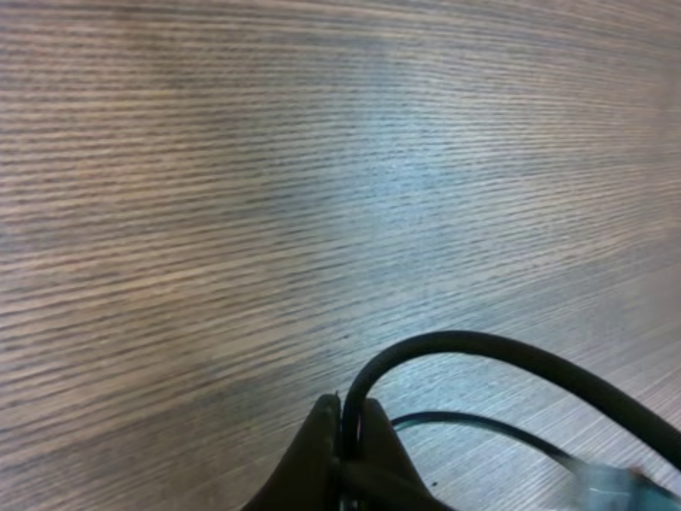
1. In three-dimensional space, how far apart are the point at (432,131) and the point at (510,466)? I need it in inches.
~7.5 in.
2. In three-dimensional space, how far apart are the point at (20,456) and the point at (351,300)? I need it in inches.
~4.0 in.
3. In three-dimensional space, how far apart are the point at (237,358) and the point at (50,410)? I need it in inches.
~2.0 in.
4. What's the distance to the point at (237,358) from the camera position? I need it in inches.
~5.7 in.
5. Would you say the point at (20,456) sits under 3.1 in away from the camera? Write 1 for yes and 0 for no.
0
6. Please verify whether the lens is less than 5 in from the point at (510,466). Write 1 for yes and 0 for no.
0
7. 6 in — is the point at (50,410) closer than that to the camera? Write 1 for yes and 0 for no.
1
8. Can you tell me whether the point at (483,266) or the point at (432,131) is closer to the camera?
The point at (432,131).
